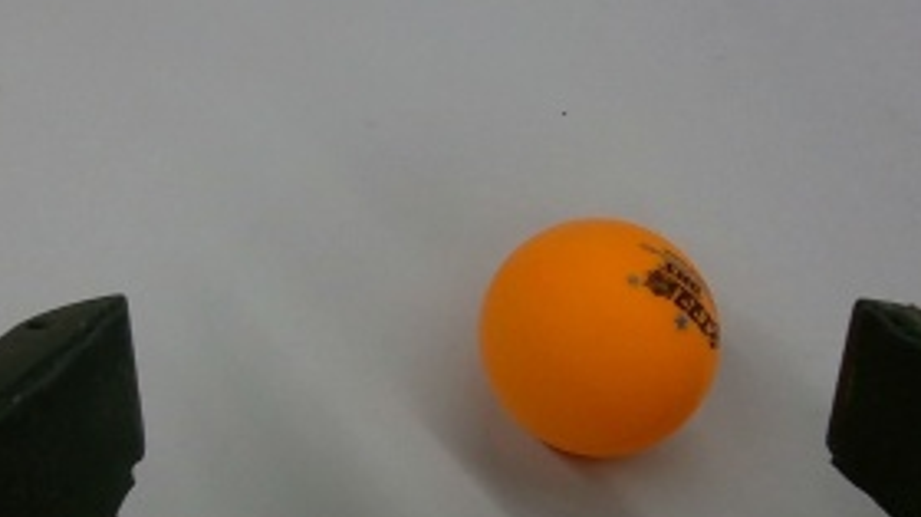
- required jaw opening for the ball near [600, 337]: 3.7 cm.
